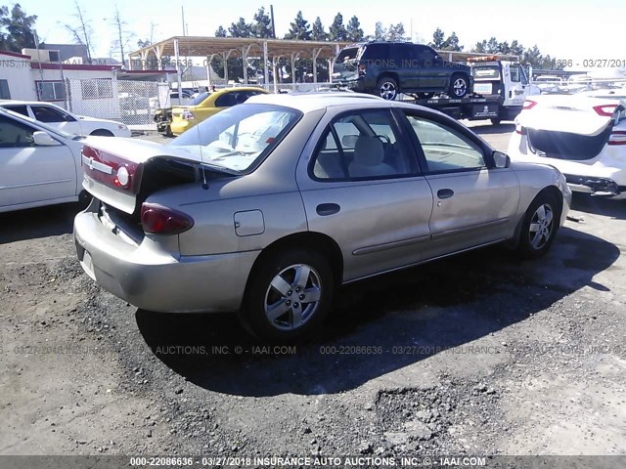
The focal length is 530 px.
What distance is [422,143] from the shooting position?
430 cm

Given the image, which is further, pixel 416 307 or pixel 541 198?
pixel 541 198

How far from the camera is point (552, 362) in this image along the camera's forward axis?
135 inches

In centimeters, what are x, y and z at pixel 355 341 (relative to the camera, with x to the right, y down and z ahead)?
(30, 75, 370)

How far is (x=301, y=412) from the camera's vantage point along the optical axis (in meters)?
2.92

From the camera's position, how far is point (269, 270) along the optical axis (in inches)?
132

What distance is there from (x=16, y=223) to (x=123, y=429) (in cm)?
495

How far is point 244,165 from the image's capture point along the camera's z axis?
3.47 metres

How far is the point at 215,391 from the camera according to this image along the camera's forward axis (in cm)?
312

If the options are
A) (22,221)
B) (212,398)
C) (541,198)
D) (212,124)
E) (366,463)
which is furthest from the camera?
(22,221)

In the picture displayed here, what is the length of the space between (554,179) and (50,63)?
2935cm

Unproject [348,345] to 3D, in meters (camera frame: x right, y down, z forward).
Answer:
(0.24, 0.76, 3.64)

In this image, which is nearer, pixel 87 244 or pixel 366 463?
pixel 366 463

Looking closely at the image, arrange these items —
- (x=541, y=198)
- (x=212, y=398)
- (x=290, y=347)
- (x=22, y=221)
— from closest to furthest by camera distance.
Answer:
(x=212, y=398), (x=290, y=347), (x=541, y=198), (x=22, y=221)

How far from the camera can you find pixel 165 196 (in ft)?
10.3

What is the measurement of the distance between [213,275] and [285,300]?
0.58m

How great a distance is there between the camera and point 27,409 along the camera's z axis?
9.66ft

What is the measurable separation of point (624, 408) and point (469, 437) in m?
0.97

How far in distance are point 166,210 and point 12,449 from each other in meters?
1.43

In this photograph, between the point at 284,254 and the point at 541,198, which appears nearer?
the point at 284,254

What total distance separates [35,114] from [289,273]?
1076cm

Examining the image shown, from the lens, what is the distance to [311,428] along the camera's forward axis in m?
2.79

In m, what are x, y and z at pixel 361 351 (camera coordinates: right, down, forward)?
(0.33, 0.79, 3.56)
